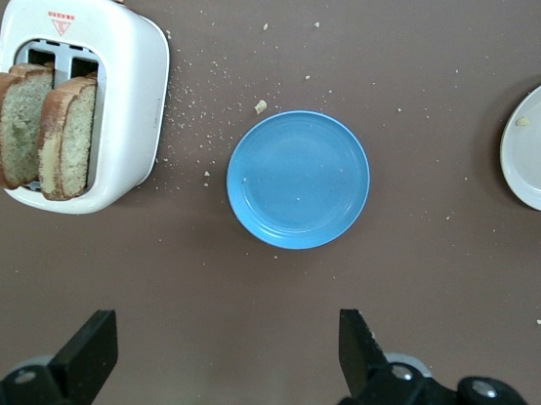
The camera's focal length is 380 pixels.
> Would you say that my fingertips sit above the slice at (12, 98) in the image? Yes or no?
No
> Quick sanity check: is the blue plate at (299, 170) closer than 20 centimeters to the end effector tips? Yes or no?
No
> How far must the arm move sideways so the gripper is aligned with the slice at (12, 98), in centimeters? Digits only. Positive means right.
-18.9
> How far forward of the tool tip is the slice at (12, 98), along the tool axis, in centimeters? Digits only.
15.6
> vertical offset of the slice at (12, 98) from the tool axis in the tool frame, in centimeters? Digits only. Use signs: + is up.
11.3
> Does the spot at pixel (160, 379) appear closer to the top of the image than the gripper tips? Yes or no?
No
